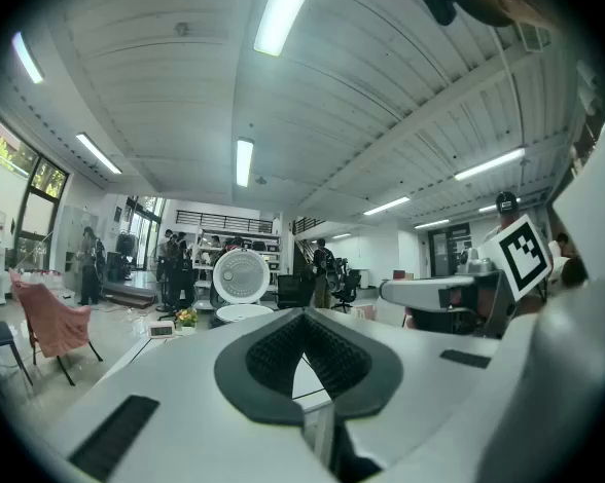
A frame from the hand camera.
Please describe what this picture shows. The picture is a wide-angle view of a bright indoor workspace, with a dark gripper above a white surface in the foreground and several people, chairs and shelves in the background.
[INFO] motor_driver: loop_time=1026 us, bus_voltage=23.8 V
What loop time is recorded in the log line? 1026 us
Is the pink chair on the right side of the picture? No, the pink chair is on the left side of the picture.
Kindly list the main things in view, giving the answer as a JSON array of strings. ["dark gripper jaws", "white table surface", "pink chair", "round white object", "flowers", "black and white square marker", "shelves", "people", "ceiling lights", "windows"]
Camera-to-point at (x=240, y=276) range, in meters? 0.72
